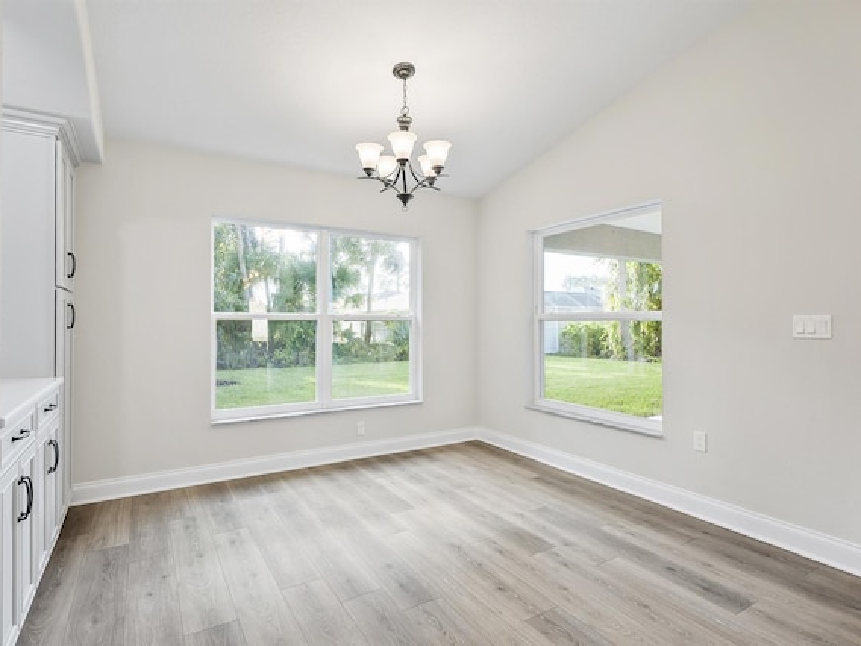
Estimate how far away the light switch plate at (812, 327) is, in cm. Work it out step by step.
Opposite edges: (792, 327), (832, 327)
True span ≈ 21.3 cm
Span in the image = 832 - 792 = 40 px
Focal length ≈ 490 px
Distance = focal length × true span / span in the image = 490 × 21.3 / 40 = 260.9 cm
